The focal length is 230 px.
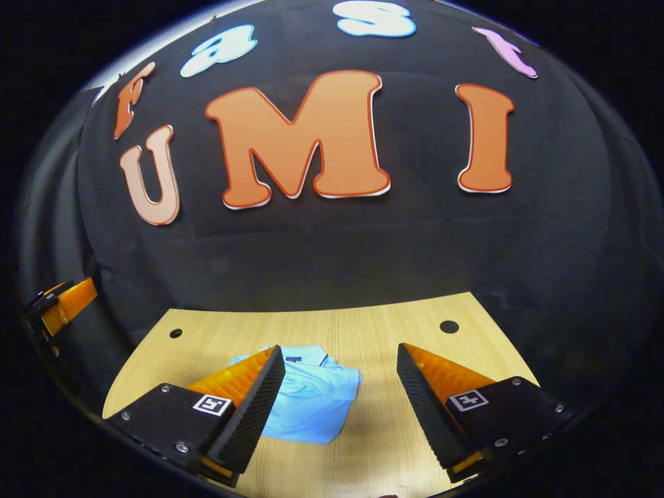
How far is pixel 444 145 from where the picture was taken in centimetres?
35.0

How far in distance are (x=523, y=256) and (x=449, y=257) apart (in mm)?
280

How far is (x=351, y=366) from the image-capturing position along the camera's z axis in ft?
1.379

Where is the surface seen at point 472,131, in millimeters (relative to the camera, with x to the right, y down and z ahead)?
(282, -274, 321)

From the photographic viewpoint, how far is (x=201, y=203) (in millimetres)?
432

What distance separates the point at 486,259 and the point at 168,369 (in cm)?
95.0

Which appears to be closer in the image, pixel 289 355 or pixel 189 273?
pixel 289 355

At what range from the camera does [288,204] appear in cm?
43.8

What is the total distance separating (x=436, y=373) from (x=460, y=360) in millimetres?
407

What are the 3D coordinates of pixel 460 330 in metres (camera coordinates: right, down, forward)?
(0.329, 0.233, 0.460)

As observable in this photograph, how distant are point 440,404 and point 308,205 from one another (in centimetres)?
42.5

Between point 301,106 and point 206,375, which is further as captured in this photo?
point 206,375

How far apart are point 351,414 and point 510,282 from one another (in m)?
0.622

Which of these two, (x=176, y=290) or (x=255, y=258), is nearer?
(x=255, y=258)

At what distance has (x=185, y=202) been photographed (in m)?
0.430

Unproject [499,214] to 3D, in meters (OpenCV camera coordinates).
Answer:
(0.409, -0.100, 0.422)

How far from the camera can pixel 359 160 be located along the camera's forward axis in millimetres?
381

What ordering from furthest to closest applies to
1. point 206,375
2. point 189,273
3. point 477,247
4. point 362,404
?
point 189,273 → point 477,247 → point 206,375 → point 362,404

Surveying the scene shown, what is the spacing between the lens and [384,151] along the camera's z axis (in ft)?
1.208

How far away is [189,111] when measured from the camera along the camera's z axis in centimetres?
30.5

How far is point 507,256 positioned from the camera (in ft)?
1.609

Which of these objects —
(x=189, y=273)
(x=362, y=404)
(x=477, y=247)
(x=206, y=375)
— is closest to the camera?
(x=362, y=404)

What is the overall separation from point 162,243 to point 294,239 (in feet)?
1.363
